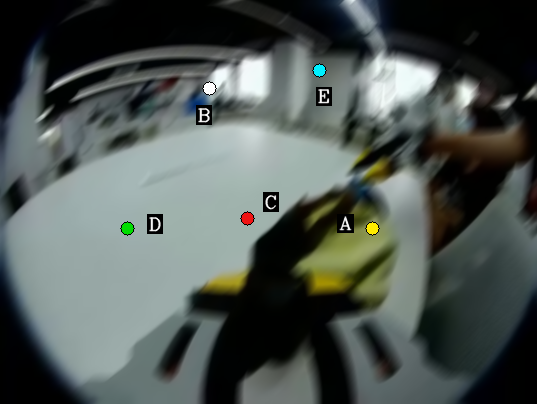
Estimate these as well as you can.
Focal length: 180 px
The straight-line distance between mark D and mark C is 22 centimetres.
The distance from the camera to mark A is 19 centimetres.
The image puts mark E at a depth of 386 centimetres.
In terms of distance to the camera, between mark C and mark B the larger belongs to mark B.
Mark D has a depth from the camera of 23 centimetres.
